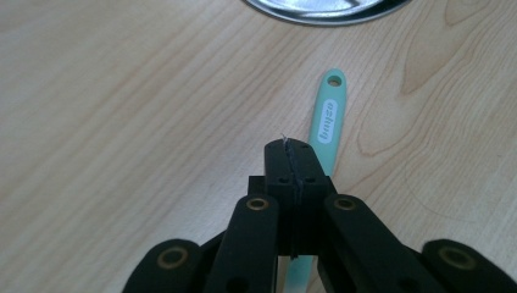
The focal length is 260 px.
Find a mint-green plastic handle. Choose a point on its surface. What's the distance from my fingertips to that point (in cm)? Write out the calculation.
Where the fingertips would meet: pixel (282, 161), depth ≈ 11.2 cm
Mint-green plastic handle: pixel (331, 99), depth ≈ 13.8 cm
Ahead = object depth − fingertip depth = 13.8 − 11.2 = 2.6 cm
Right of the fingertips ≈ 2.8 cm
Down from the fingertips ≈ -3.1 cm
Total distance = √(ahead² + right² + down²) = √(2.6² + 2.8² + (-3.1)²) = 4.9 cm
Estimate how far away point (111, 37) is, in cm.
16.9
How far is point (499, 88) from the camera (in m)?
0.139
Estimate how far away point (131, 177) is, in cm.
13.6
